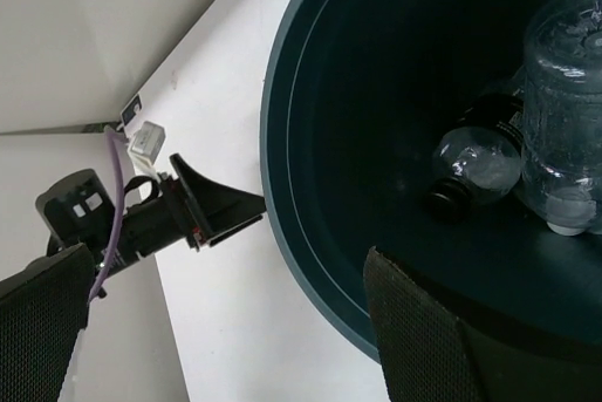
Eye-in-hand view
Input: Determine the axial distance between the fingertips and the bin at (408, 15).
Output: 0.179 metres.
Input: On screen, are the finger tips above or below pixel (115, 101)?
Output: Below.
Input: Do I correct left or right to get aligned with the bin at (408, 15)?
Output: Right.
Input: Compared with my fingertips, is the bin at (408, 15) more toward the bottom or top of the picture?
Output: Top.
